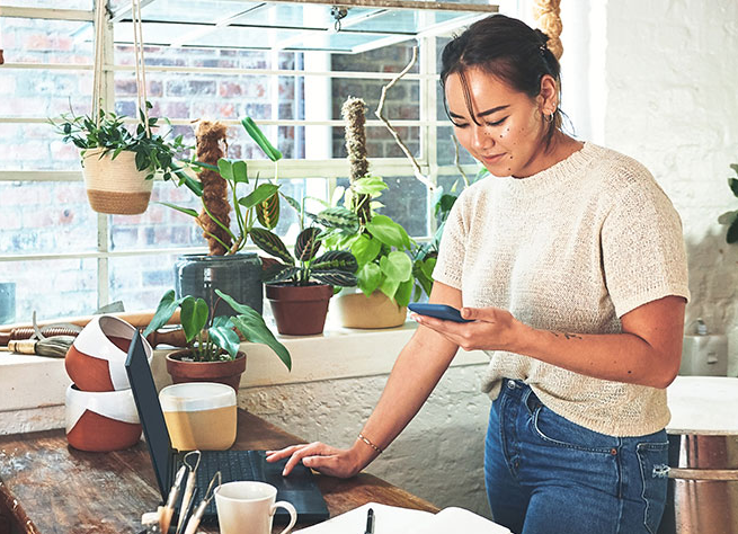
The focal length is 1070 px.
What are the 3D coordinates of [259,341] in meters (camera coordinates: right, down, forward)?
(-0.25, 0.17, 2.46)

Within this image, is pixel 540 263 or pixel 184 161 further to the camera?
pixel 184 161

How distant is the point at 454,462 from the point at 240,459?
1173 millimetres

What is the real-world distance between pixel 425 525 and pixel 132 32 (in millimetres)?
1735

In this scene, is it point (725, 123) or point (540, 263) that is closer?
point (540, 263)

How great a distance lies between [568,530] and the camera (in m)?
2.00

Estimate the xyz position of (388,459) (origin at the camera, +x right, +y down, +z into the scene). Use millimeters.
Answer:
(53, 546, 3074)

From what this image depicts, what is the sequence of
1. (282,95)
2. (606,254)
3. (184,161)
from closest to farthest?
(606,254) → (184,161) → (282,95)

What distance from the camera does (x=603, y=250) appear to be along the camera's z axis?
6.55 ft

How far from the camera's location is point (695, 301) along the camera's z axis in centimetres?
354

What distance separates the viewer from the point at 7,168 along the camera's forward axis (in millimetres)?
2794

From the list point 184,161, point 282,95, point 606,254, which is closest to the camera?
point 606,254

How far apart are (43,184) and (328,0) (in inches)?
36.1

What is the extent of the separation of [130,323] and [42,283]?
397 mm

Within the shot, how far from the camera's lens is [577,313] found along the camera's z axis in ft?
6.76

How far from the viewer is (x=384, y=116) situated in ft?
11.0

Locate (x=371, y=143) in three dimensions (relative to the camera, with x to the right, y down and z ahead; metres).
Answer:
(0.01, -0.39, 3.38)

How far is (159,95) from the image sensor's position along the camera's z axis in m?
3.00

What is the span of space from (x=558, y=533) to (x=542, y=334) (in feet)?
1.27

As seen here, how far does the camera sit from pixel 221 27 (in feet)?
9.54

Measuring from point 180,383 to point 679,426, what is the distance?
114 centimetres

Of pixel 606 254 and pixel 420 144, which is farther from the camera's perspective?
pixel 420 144

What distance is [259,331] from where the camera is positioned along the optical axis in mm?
2411
